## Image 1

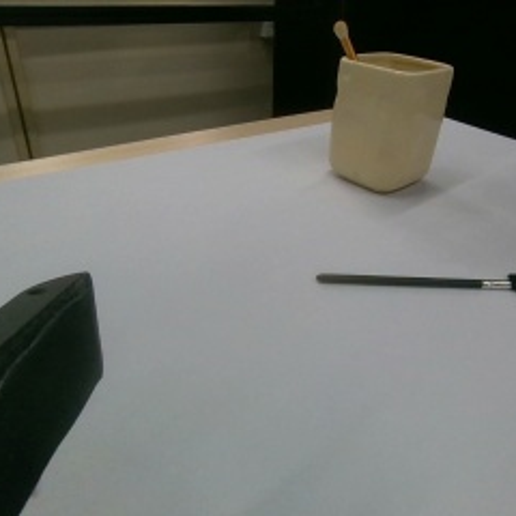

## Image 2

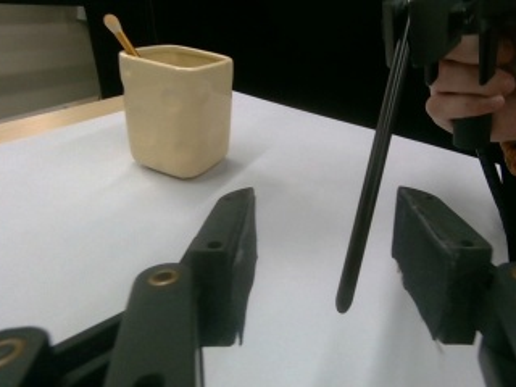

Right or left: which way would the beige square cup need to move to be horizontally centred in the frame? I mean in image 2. right
